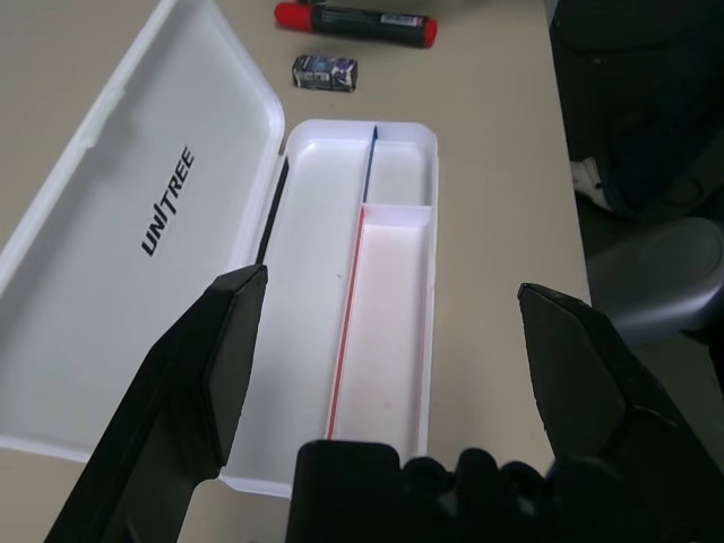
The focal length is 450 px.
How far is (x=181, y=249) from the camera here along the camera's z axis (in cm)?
18.8

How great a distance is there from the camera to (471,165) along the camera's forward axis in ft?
0.854

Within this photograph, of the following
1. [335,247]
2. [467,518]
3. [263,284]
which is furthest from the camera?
[335,247]

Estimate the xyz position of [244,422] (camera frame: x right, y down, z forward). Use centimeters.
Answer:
(-5.0, 6.3, 18.7)

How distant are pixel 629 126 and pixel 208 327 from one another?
50.76 inches

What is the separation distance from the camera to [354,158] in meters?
0.263

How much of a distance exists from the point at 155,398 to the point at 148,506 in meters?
0.016

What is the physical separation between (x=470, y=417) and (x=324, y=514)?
14.3 centimetres

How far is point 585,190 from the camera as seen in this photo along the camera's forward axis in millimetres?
1165

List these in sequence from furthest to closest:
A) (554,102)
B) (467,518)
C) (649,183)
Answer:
(649,183)
(554,102)
(467,518)

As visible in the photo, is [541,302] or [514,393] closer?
[541,302]

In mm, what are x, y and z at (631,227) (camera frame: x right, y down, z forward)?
(689, -116, 1137)

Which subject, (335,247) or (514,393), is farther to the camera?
(335,247)

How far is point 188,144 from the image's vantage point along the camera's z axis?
0.649ft

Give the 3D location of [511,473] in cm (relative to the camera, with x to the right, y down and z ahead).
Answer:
(2.1, 2.9, 6.3)

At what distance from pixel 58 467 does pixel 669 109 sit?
1.138 metres

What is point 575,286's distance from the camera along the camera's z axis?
0.215 m

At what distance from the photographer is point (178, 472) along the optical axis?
0.078 metres

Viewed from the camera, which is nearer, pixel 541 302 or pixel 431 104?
pixel 541 302

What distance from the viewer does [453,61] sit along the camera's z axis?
311mm

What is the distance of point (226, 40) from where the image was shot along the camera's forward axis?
0.223 m

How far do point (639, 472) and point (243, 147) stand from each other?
217 mm
